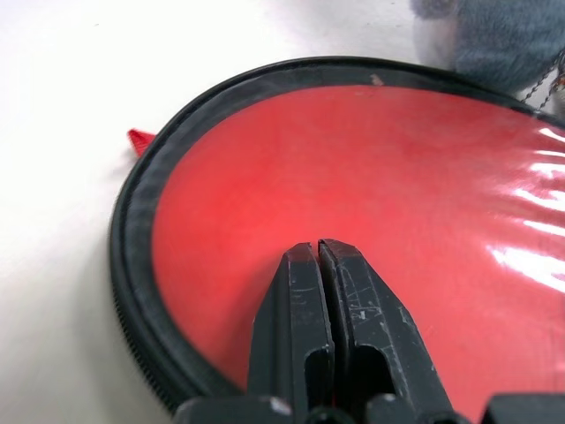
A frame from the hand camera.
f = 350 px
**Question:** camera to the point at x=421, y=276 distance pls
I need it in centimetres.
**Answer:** 10.9 cm.

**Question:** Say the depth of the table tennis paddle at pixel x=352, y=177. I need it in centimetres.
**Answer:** 13.2 cm.

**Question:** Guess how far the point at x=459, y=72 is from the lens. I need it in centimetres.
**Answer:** 18.3 cm.

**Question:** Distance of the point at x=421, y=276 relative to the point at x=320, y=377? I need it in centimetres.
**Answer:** 6.2 cm.

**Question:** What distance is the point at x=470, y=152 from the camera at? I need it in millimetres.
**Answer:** 147 mm.

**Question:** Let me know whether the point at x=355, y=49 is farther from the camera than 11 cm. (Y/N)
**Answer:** Y.

